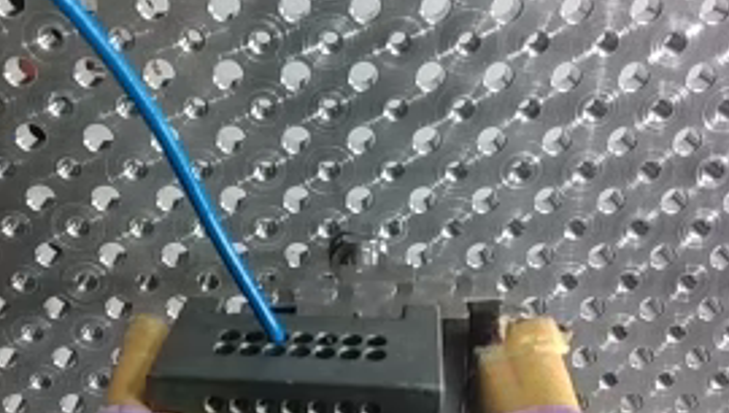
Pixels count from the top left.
Which one's nearer, the spot at pixel (581, 322) or the spot at pixel (508, 87)?
spot at pixel (508, 87)

How much distance separates the camera from the spot at pixel (39, 219) in cm? Roughly is fine.
26

What's the distance to the spot at pixel (568, 85) from the camera position in cm? Roughly is fine.
25

How far is it from the spot at pixel (581, 322) over to the spot at pixel (568, 85) in cm? Roughly is fine.
9

distance from camera to the spot at pixel (695, 198) in cm? Roughly is fine.
27

How far do you reckon the spot at pixel (39, 219) is from the spot at pixel (695, 198) in cm? Roughly is fine.
21

